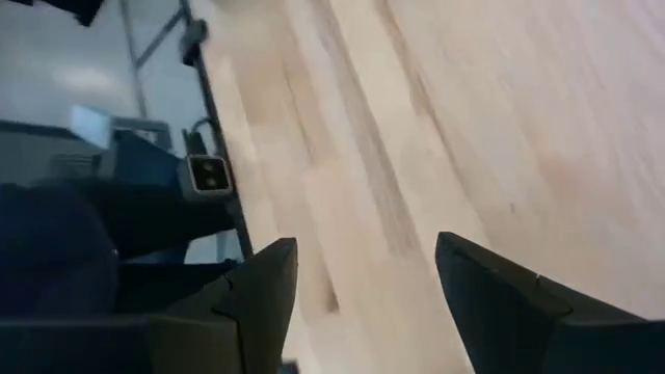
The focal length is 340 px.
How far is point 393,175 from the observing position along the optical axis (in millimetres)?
272

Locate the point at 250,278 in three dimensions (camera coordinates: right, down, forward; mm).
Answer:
(-18, 19, 73)

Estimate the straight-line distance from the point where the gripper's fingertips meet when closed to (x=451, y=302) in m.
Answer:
0.030

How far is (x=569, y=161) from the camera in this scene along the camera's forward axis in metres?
0.203

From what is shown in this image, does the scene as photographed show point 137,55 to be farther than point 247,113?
Yes

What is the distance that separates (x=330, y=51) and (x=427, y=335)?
0.832 ft

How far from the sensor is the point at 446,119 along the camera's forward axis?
0.246 m

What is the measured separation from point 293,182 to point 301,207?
0.027 metres

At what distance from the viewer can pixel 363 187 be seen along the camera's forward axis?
288 millimetres

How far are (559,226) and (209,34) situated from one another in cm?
41.8

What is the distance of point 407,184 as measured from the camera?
0.868ft

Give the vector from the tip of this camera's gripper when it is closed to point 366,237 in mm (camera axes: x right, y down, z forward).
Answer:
(17, 22, 177)

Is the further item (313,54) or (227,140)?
(227,140)

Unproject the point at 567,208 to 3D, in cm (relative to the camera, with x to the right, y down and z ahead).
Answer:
(14.3, 1.1, 20.4)

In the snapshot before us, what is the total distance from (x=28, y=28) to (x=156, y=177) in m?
3.246

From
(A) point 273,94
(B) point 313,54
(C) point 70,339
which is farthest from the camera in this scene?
(A) point 273,94

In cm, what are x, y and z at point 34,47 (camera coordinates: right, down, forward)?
(-271.0, -129.4, 304.0)

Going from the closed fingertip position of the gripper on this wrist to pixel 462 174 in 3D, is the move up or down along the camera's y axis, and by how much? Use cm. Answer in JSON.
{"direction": "up", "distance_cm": 3.0}

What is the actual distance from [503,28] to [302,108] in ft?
0.587

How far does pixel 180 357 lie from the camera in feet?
0.134

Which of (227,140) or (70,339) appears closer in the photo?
(70,339)

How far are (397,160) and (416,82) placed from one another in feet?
0.202

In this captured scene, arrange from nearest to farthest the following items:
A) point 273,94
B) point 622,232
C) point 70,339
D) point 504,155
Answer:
1. point 70,339
2. point 622,232
3. point 504,155
4. point 273,94

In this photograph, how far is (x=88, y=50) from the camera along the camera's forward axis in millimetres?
2632

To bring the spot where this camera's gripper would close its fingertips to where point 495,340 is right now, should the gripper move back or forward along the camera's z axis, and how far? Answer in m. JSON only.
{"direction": "back", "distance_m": 0.034}

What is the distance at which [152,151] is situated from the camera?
116.6 centimetres

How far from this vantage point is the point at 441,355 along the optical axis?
0.816 feet
